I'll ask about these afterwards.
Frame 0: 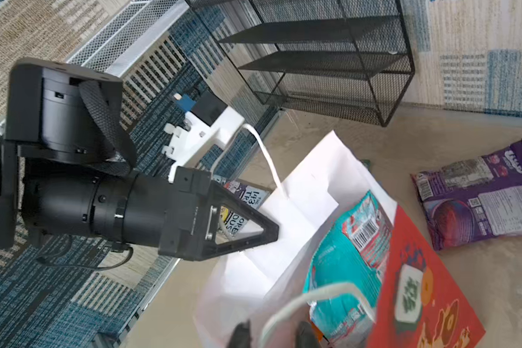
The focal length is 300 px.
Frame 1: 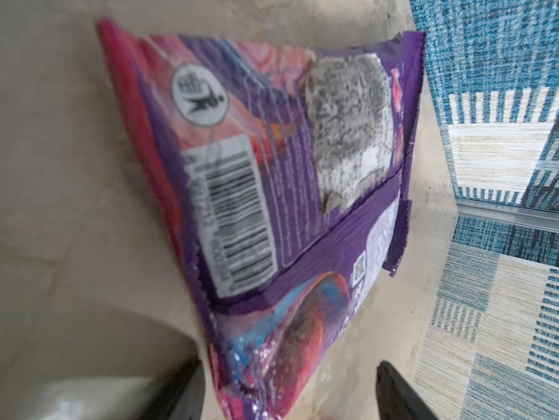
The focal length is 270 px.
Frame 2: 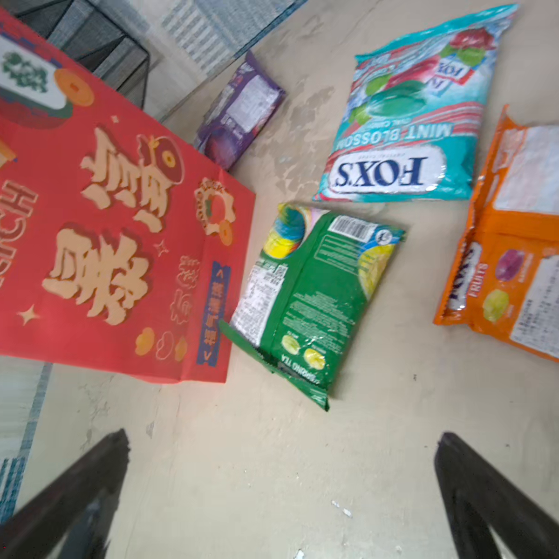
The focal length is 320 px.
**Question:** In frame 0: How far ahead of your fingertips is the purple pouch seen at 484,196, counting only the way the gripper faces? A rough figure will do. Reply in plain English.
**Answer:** Approximately 0.29 m.

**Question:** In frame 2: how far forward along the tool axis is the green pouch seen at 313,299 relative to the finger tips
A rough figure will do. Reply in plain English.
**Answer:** About 0.15 m, forward only.

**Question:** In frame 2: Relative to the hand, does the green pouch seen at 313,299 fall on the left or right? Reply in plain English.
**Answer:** The green pouch seen at 313,299? right.

